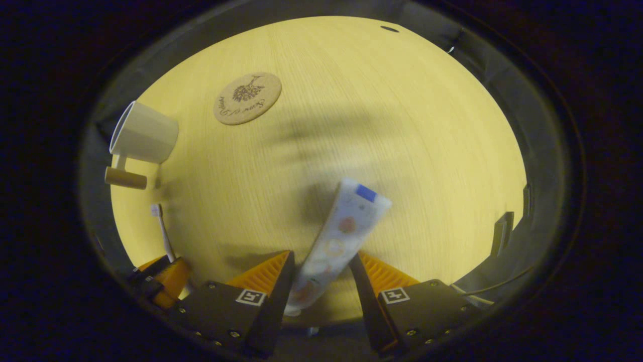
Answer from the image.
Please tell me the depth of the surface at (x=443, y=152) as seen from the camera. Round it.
15 centimetres
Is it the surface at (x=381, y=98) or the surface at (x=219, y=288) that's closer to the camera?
the surface at (x=219, y=288)
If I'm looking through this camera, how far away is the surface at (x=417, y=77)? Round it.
16 centimetres
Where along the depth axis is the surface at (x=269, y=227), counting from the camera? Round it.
15 centimetres
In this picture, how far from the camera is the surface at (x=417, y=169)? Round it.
15 centimetres
